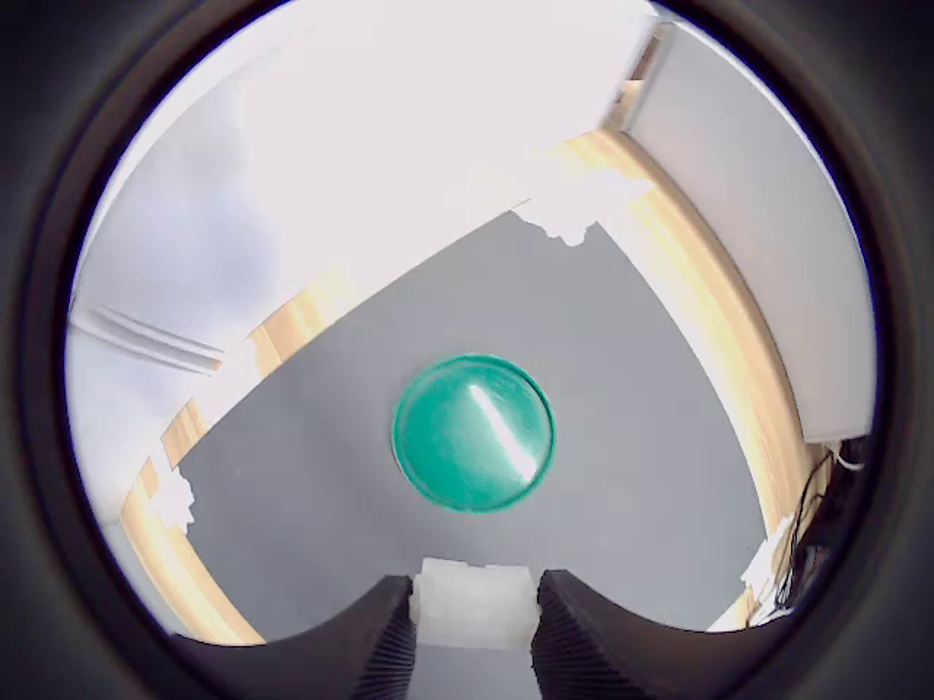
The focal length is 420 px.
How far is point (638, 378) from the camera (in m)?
0.234
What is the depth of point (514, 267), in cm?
24.4
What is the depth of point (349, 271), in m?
0.239
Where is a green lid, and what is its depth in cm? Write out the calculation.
Pixel: (475, 422)
Opposite edges: (393, 433), (553, 433)
Apparent span = 553 - 393 = 160 px
True span ≈ 8.6 cm
Depth = focal length * true span / apparent span = 420 * 8.6 / 160 = 22.6 cm
